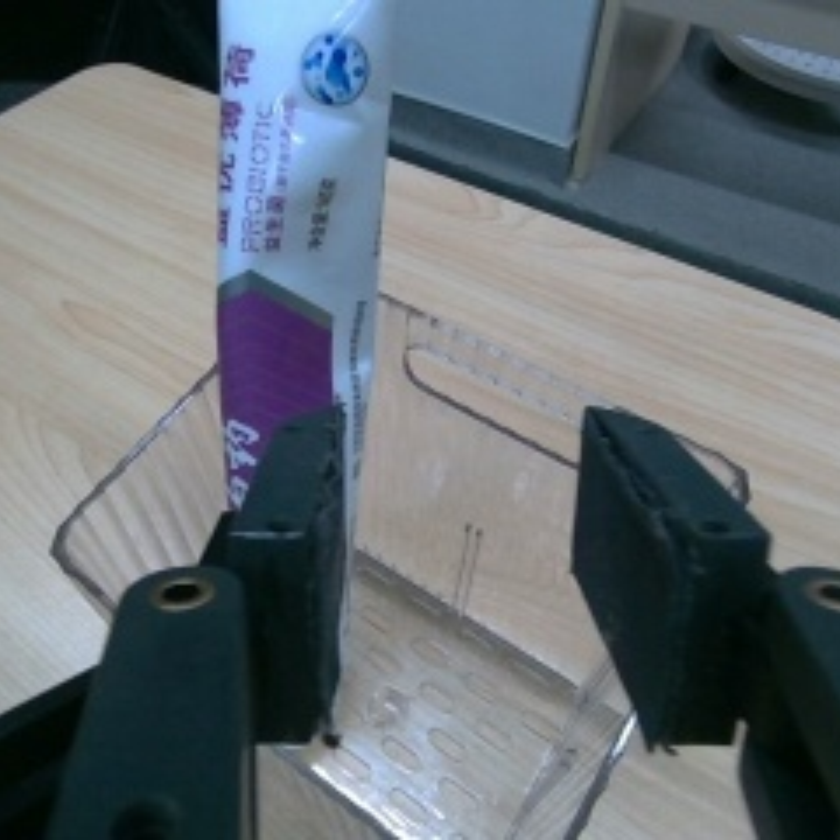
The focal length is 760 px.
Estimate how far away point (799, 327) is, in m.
0.342
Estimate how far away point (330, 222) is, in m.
0.154
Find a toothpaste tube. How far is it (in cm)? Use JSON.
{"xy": [302, 106], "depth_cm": 13.9}
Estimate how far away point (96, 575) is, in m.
0.153
